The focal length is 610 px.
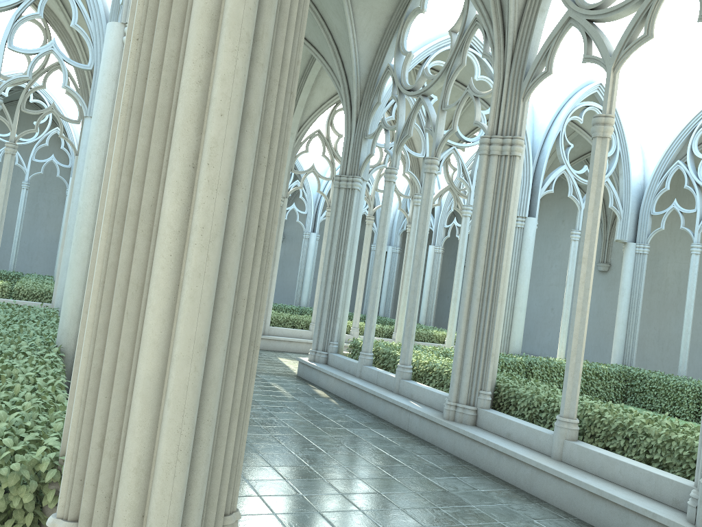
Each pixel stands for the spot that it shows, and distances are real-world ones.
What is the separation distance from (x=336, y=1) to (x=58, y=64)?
7.09m

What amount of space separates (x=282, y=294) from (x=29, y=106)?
13550 millimetres

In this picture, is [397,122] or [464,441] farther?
[397,122]

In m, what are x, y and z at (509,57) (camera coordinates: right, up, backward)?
(2.07, 2.70, -7.98)

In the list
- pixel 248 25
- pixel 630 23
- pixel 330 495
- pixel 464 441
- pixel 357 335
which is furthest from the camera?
pixel 357 335

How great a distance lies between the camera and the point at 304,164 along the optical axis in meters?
26.9

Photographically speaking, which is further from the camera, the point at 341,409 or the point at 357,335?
the point at 357,335

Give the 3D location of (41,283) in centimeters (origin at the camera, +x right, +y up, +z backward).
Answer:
(-796, -52, -1564)

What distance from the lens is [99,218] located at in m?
2.73

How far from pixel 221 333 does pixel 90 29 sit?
9.45 metres

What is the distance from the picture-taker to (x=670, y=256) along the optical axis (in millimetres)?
19622

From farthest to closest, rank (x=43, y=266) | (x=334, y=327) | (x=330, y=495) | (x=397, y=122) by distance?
(x=43, y=266)
(x=334, y=327)
(x=397, y=122)
(x=330, y=495)

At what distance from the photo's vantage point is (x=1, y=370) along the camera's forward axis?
442 centimetres

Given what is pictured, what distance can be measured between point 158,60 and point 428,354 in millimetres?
8467

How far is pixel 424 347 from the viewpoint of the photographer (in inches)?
465

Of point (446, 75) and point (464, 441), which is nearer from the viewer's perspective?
point (464, 441)

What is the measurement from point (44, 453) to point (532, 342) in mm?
23638

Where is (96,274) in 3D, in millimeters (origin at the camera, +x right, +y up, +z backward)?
(-986, -41, -2353)

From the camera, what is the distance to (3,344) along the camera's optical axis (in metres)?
5.70

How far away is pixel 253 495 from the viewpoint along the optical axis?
511cm

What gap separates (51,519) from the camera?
2.31 m

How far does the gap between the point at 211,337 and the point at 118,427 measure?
1.58 feet

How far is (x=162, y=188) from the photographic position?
2.32m
